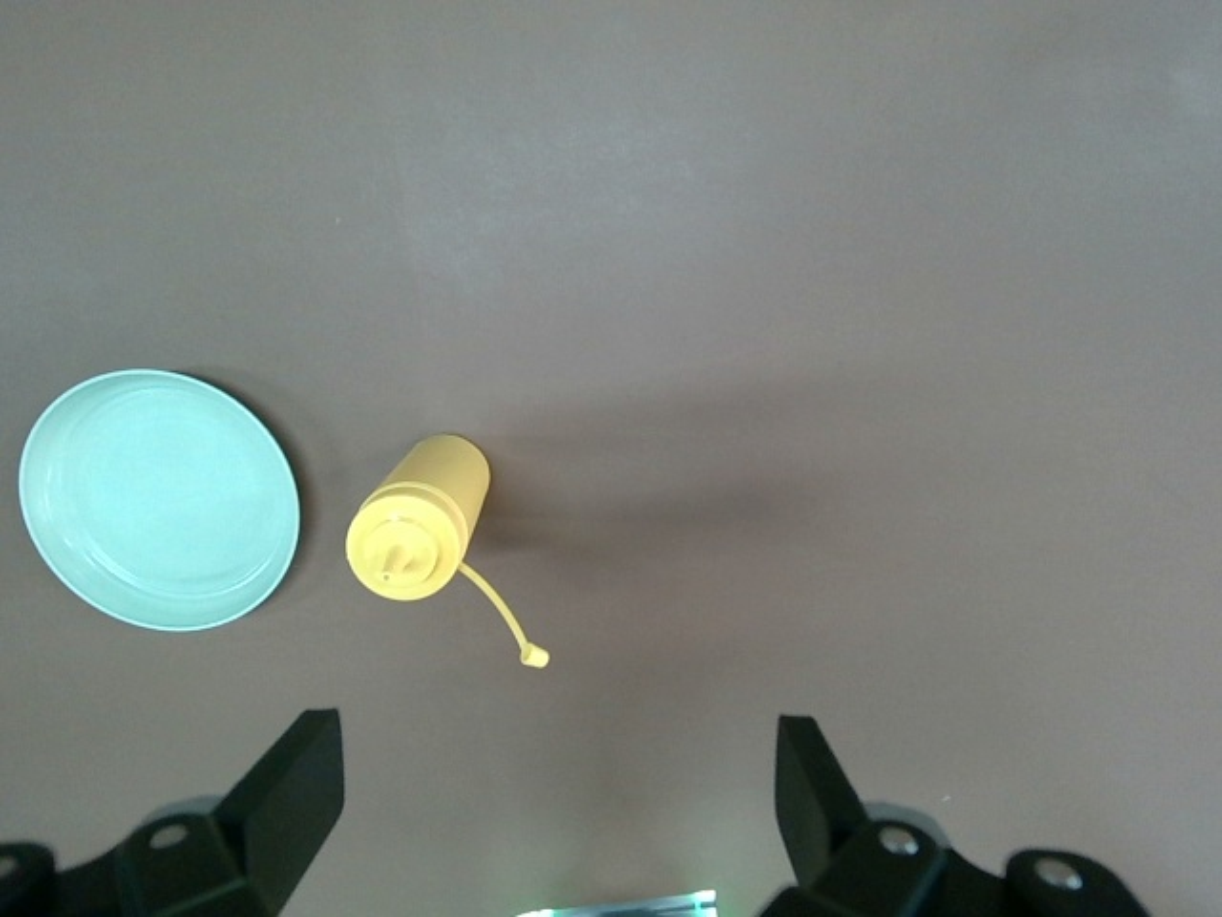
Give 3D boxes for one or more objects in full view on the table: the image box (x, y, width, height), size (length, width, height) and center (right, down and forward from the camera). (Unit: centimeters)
yellow squeeze bottle: [346, 434, 204, 235]; [12.4, 6.0, 17.4]; [-8.5, 4.1, 48.2] cm
light blue plate: [19, 371, 281, 259]; [19.4, 19.0, 2.2]; [-33.1, 3.3, 55.1] cm

